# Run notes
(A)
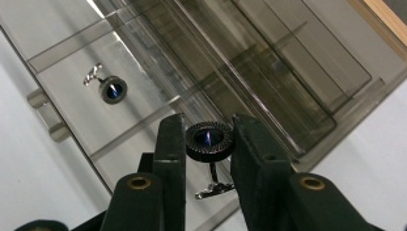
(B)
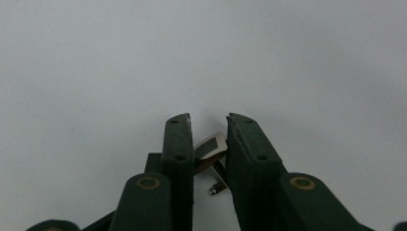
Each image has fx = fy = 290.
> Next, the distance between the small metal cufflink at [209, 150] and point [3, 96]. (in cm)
About 8.9 cm apart.
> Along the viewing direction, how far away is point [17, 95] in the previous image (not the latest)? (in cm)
I'd estimate 23.5 cm.
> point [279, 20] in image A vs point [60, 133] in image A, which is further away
Point [279, 20] in image A is deeper.
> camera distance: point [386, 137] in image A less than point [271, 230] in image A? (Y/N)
N
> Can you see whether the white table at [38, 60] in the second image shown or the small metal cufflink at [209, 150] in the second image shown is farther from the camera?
The white table, it's more distant.
